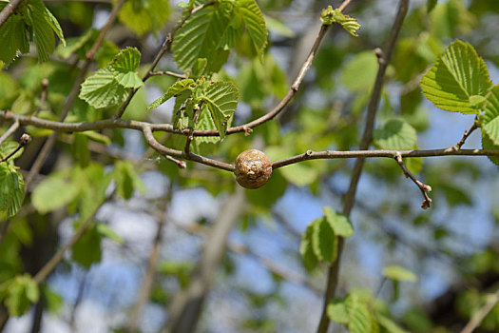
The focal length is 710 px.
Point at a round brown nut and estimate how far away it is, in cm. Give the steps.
Location: (253, 168)
Opposite edges: (249, 187), (256, 149)
Apparent span = sqrt((256 - 249)**2 + (187 - 149)**2) = 39 px
Real span ~ 1.8 cm
Depth = focal length * real span / apparent span = 710 * 1.8 / 39 = 32.8 cm
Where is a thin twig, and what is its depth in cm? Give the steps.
Location: (416, 182)
Opposite edges: (395, 154), (431, 204)
Apparent span = sqrt((431 - 395)**2 + (204 - 154)**2) = 62 px
Real span ~ 3.0 cm
Depth = focal length * real span / apparent span = 710 * 3.0 / 62 = 34.4 cm
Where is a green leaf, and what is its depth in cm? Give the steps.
Location: (456, 79)
Opposite edges: (442, 108), (472, 47)
Apparent span = sqrt((472 - 442)**2 + (108 - 47)**2) = 68 px
Real span ~ 3.5 cm
Depth = focal length * real span / apparent span = 710 * 3.5 / 68 = 36.5 cm
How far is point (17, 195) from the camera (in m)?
0.39
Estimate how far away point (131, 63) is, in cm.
39.8
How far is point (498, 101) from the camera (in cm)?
33.3
